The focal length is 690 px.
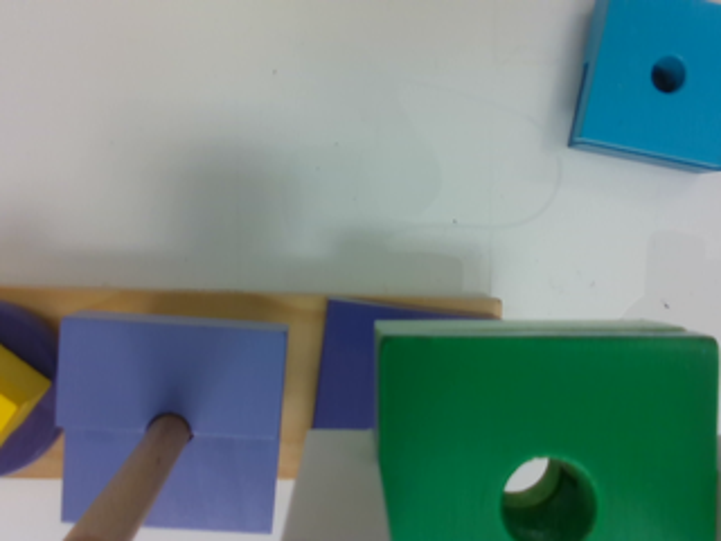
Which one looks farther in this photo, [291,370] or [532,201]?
[532,201]

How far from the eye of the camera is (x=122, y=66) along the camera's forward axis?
32.0 centimetres

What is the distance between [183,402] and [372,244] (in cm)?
12.6

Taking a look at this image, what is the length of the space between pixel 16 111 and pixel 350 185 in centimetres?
15.6

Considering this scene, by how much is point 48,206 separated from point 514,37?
232 millimetres

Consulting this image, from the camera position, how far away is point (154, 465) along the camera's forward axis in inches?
7.89

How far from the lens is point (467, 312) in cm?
32.0

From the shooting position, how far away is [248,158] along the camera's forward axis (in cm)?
32.6

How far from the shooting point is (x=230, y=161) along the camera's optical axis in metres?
0.326

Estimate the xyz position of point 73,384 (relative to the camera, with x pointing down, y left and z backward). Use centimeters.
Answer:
(3.9, 9.9, -23.9)

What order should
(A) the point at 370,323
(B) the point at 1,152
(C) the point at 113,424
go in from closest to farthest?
(C) the point at 113,424 → (A) the point at 370,323 → (B) the point at 1,152

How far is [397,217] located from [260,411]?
0.416ft

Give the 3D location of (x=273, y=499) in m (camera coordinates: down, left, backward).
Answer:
(0.085, 0.032, -0.256)

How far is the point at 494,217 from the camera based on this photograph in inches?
13.20

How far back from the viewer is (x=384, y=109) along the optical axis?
0.329m

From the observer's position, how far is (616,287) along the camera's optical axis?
1.119ft

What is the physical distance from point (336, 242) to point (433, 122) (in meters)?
0.074

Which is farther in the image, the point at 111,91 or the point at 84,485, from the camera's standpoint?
the point at 111,91

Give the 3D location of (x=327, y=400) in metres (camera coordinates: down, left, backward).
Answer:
(0.057, 0.015, -0.300)

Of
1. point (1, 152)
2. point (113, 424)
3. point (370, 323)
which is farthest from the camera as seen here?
point (1, 152)

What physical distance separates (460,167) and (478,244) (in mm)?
38

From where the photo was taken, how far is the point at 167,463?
0.210m

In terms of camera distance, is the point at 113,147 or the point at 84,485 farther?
the point at 113,147
